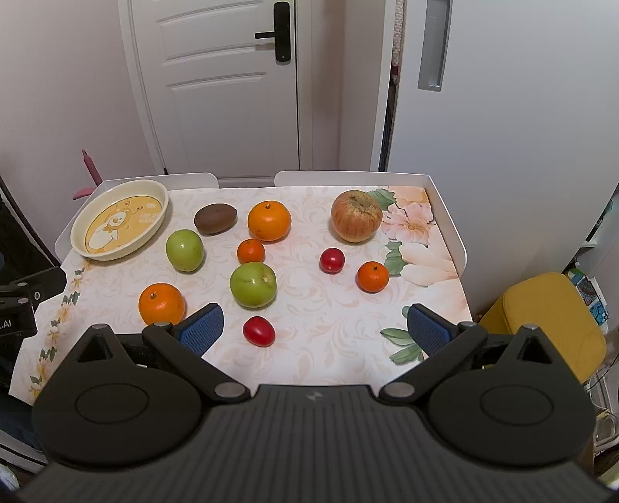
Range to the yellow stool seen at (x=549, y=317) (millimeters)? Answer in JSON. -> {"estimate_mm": 636}
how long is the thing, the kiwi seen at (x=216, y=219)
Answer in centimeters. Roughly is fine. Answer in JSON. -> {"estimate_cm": 7}
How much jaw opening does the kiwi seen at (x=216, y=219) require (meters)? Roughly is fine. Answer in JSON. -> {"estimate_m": 0.05}
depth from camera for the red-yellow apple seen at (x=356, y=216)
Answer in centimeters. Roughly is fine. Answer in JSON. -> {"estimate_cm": 37}
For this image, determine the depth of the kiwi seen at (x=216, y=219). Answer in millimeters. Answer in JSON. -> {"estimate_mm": 409}
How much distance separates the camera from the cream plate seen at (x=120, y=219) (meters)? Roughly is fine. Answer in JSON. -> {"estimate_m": 0.44}
